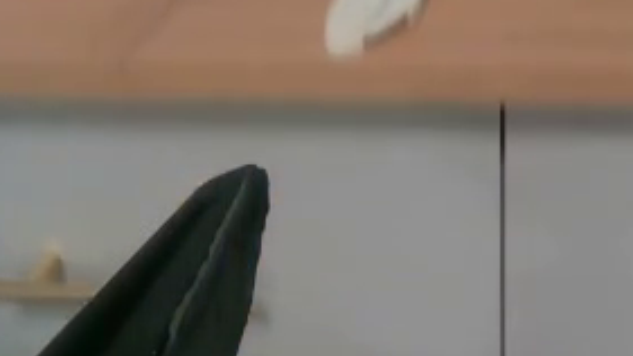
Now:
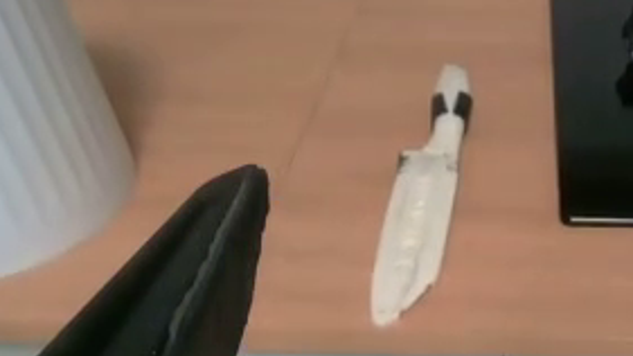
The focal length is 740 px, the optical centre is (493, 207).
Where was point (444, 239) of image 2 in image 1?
out of view
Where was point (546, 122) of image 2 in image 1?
out of view
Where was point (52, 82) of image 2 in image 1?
out of view
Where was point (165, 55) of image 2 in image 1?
out of view
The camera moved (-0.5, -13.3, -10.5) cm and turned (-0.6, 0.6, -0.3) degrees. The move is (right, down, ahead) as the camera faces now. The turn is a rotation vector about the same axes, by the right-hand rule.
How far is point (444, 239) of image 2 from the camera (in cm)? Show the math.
In image 1: out of view, so can't triangulate
Depth ≈ 45.1 cm
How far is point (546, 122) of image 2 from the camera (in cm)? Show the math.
In image 1: out of view, so can't triangulate
Depth ≈ 56.1 cm
